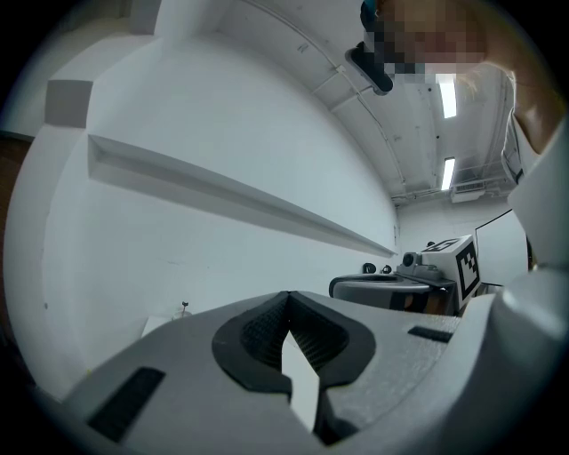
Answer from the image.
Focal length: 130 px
Q1. Say how much deeper the surface at (353,122) sits than the surface at (197,128).
[A] 34.0 centimetres
[B] 121.5 centimetres
[C] 64.3 centimetres
[D] 18.0 centimetres
A1. B

Q2. Which is the more distant of the surface at (204,171) and the surface at (365,261)?
[A] the surface at (204,171)
[B] the surface at (365,261)
A2. B

Q3. Given the surface at (205,146) and the surface at (340,175), return the one farther from the camera.
[A] the surface at (205,146)
[B] the surface at (340,175)
A3. B

Q4. How far away from the viewer does the surface at (217,109) sit?
[A] 185.7 centimetres
[B] 103.8 centimetres
[C] 58.0 centimetres
[D] 32.4 centimetres
A4. C

